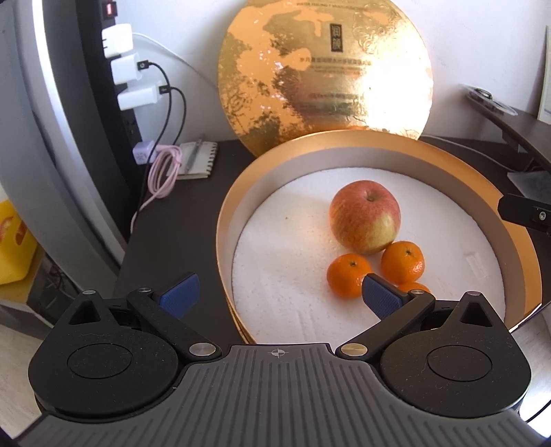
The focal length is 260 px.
Is pixel (475,176) less than 20 in from the camera?
A. Yes B. No
A
Which has the larger depth value, pixel (382,288) or the apple at (365,216)?
A. pixel (382,288) B. the apple at (365,216)
B
Looking at this photo, is pixel (326,228) or the dark worktop at (193,213) farther from where the picture was taken?
A. the dark worktop at (193,213) B. pixel (326,228)
A
Camera-to-round gold box at (448,162) range?
A. 23.1 in B. 12.3 in
B
